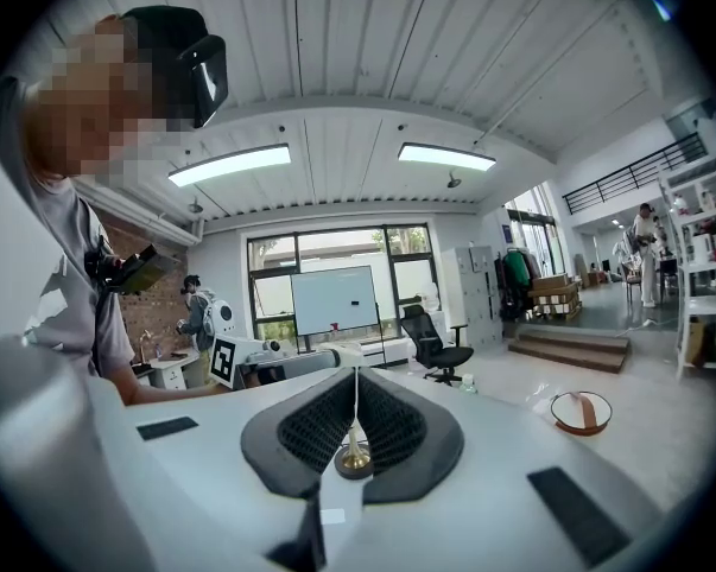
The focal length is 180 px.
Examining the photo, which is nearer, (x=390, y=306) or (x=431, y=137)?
(x=431, y=137)

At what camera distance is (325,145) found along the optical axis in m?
1.595

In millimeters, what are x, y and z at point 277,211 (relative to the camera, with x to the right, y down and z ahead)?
(-1349, -1238, 2723)

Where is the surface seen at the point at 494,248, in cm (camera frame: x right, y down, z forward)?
(305.1, -81.7, 343.1)

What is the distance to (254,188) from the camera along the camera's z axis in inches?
81.22

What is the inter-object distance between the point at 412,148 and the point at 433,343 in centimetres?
216.8

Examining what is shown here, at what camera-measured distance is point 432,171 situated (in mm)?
2218

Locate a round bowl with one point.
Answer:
[580, 412]

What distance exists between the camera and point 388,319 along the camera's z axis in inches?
128.83

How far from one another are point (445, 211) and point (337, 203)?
6.919ft

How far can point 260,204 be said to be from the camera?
2498 mm

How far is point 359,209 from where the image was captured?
2.933 metres

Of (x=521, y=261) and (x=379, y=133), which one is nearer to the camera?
(x=379, y=133)

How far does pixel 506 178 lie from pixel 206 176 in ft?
13.751

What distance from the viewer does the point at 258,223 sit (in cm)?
270.7

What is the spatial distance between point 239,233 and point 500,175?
4.513 meters

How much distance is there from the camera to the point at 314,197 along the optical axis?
2.621 meters

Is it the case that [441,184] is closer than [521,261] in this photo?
Yes
